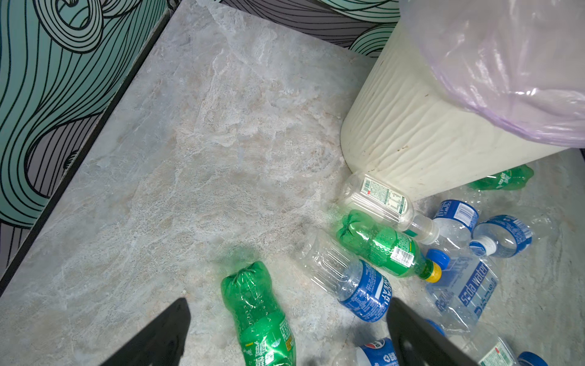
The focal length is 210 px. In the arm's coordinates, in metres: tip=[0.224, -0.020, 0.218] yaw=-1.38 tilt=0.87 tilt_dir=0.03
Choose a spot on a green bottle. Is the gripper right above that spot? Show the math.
Green bottle: pixel (265, 334)
Spot straight below the gripper: (260, 289)
Gap right in the picture ≈ 0.007 m
Gap up in the picture ≈ -0.042 m
Picture right, in the arm's axes = (cos(yaw), sin(yaw)) = (cos(-1.38), sin(-1.38)) = (0.190, -0.982)
Picture up, in the arm's axes = (-sin(yaw), cos(yaw)) = (0.982, 0.190)
Move = gap right * picture right + gap up * picture up = 0.007 * (0.190, -0.982) + (-0.042) * (0.982, 0.190) = (-0.040, -0.015) m
New position = tip + move = (0.224, -0.020) + (-0.040, -0.015) = (0.184, -0.035) m
Length of the move = sqrt((-0.040)^2 + (-0.015)^2) = 0.043 m
Lined up (within 0.02 m)? 0.043 >= 0.02, so no
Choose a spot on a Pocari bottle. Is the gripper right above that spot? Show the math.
Pocari bottle: pixel (334, 267)
Spot straight below the gripper: (260, 289)
Gap right in the picture ≈ 0.095 m
Gap up in the picture ≈ 0.022 m
Picture right, in the arm's axes = (cos(yaw), sin(yaw)) = (cos(-1.38), sin(-1.38)) = (0.190, -0.982)
Picture up, in the arm's axes = (-sin(yaw), cos(yaw)) = (0.982, 0.190)
Move = gap right * picture right + gap up * picture up = 0.095 * (0.190, -0.982) + 0.022 * (0.982, 0.190) = (0.040, -0.089) m
New position = tip + move = (0.224, -0.020) + (0.040, -0.089) = (0.264, -0.109) m
Length of the move = sqrt(0.040^2 + (-0.089)^2) = 0.098 m
Lined up (within 0.02 m)? 0.098 >= 0.02, so no
